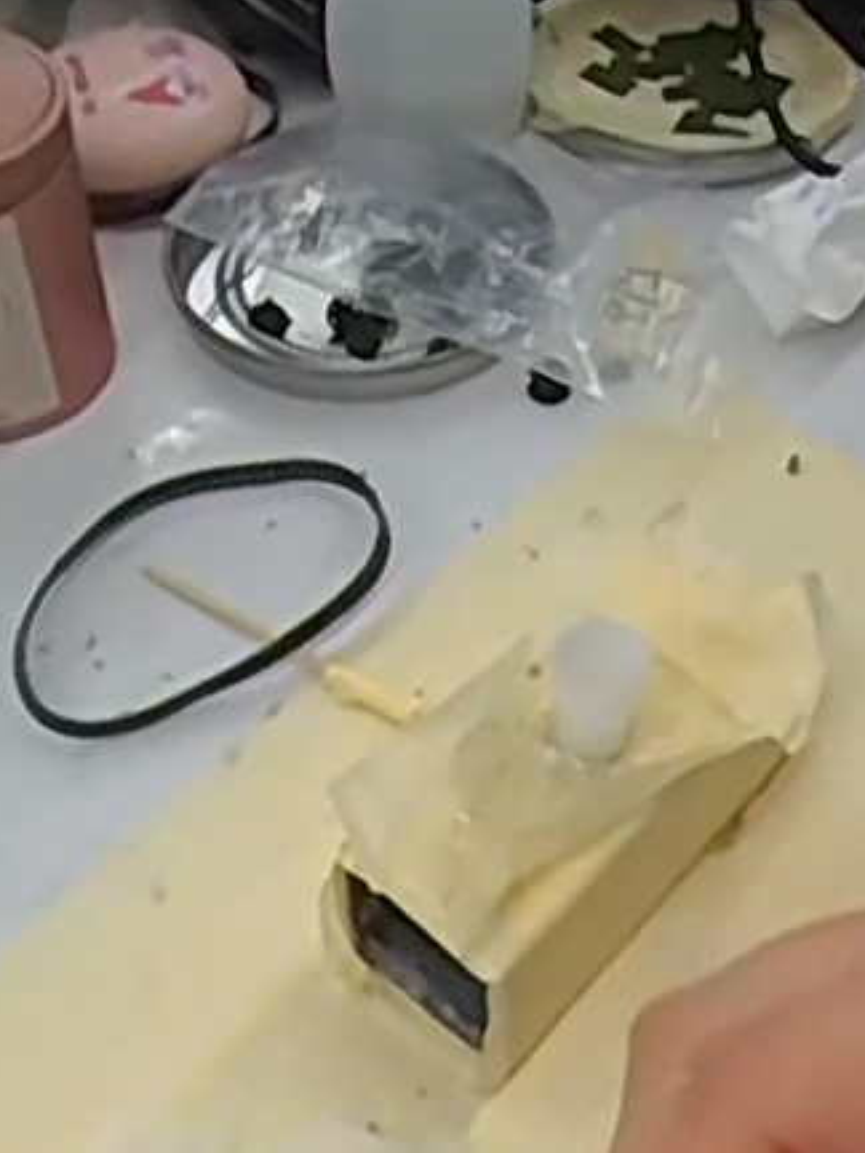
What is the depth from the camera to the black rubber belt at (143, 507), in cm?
31.5
